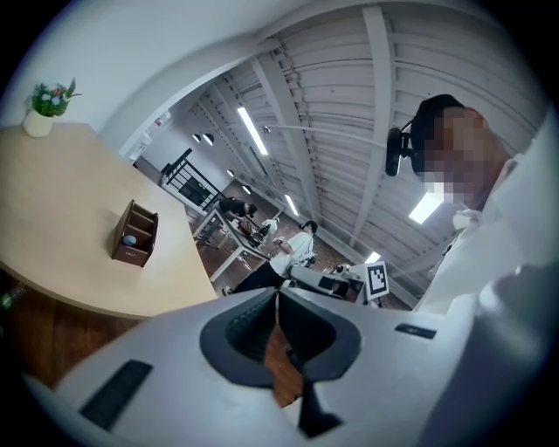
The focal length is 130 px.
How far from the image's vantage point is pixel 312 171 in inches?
119.29

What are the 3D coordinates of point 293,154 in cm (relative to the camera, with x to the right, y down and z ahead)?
(27.4, -137.2, 251.2)

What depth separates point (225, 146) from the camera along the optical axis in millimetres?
4379

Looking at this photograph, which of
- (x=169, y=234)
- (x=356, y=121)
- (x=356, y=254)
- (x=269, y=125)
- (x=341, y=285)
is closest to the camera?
(x=341, y=285)

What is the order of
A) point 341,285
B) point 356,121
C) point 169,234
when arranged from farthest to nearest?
point 356,121, point 169,234, point 341,285

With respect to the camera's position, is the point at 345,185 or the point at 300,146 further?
the point at 345,185

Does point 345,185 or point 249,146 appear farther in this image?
point 249,146

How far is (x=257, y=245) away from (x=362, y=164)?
2.300 meters

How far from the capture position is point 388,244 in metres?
2.835

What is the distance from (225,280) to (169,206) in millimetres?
1636

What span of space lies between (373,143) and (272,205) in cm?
377.9

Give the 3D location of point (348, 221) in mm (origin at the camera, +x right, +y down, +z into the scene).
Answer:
(2046, -17, 3623)

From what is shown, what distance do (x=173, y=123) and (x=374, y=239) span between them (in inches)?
300.30

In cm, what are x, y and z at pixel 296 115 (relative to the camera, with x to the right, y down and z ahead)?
(29.5, -185.9, 192.1)

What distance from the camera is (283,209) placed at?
4656 mm

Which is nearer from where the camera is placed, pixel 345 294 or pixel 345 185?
pixel 345 294

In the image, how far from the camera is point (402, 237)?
7.471 ft

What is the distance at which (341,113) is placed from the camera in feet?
4.699

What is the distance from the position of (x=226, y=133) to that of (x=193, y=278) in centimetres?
528.7

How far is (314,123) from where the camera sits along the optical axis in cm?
190.6

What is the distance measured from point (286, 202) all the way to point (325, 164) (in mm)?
2139

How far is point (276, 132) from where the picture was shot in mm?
2818

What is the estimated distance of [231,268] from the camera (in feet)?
8.143
